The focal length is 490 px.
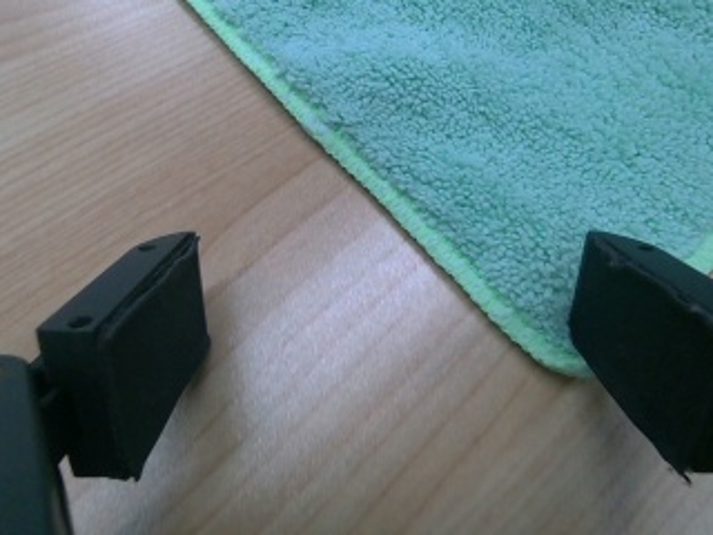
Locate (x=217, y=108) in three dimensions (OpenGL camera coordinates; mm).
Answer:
(-37, 42, -128)

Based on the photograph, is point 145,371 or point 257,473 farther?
point 257,473

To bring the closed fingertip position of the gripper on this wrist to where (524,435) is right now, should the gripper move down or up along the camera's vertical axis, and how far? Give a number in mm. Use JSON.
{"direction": "down", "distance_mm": 31}

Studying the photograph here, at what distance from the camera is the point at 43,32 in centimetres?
14.0

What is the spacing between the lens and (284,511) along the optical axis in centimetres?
8.9

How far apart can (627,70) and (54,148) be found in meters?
0.15

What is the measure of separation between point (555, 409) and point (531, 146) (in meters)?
0.06

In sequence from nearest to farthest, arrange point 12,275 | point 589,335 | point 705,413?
point 705,413 < point 589,335 < point 12,275

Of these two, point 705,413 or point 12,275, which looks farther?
point 12,275

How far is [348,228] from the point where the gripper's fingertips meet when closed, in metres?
0.02

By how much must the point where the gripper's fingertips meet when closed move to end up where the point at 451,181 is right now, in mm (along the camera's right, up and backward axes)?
(13, 23, -7)

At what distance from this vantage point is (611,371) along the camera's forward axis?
0.263ft

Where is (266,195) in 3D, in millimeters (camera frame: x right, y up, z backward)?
(-22, 18, -117)

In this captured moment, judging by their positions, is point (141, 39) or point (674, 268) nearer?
point (674, 268)

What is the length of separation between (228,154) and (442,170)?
0.177 feet

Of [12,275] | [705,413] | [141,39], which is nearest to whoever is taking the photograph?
[705,413]

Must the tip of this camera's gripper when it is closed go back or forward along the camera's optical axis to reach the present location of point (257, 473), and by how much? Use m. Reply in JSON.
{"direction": "back", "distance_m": 0.020}

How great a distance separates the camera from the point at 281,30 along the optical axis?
5.54 inches

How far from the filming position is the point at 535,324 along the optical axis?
4.10 inches

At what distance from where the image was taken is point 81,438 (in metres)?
0.06

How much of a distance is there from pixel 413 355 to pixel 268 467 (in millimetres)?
36

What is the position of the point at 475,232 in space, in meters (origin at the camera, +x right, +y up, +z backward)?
(0.028, 0.008, -0.113)

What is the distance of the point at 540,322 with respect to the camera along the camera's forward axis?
0.10 metres

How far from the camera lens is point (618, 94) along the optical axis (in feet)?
0.41

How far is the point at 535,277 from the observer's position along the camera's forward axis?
4.28 inches

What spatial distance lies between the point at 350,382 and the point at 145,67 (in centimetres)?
10.4

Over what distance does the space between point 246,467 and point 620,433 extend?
0.242ft
